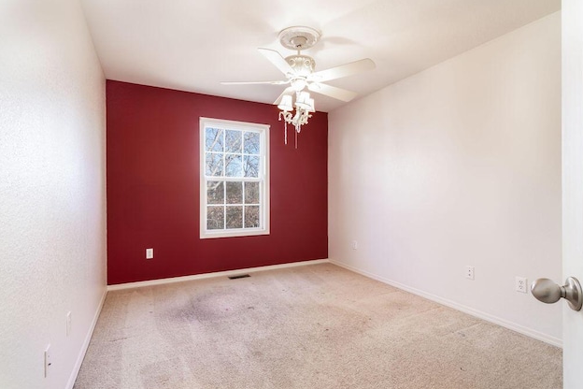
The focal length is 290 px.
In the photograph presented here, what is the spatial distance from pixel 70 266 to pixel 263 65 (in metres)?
2.38

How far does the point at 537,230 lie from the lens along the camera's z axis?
7.38ft

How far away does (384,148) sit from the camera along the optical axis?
144 inches

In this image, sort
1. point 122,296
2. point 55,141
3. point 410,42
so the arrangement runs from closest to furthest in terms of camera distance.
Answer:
point 55,141
point 410,42
point 122,296

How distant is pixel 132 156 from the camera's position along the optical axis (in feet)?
11.4

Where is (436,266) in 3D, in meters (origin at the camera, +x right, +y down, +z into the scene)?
(1.48, 0.74, 3.02)

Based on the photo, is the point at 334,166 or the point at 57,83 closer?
the point at 57,83

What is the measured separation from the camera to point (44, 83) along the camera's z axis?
1.31 meters

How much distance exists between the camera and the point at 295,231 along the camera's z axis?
177 inches

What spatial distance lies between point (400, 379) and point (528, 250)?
4.81ft

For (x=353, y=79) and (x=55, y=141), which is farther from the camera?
(x=353, y=79)

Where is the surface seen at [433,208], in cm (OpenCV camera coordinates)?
(146, 14, 306)

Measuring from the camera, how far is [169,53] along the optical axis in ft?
9.04

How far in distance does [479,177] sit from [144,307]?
11.0ft

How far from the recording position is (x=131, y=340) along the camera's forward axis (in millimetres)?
2209

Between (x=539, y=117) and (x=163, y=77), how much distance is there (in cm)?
355

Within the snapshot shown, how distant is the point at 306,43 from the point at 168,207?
2508 mm

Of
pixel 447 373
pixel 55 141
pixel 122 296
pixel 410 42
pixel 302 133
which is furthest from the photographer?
pixel 302 133

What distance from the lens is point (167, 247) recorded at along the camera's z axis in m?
3.67

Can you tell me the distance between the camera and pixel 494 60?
98.9 inches

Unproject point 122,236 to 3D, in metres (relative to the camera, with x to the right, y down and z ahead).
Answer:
(-1.98, 0.49, 3.43)

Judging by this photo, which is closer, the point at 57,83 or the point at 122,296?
the point at 57,83

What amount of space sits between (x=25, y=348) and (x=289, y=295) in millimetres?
2374
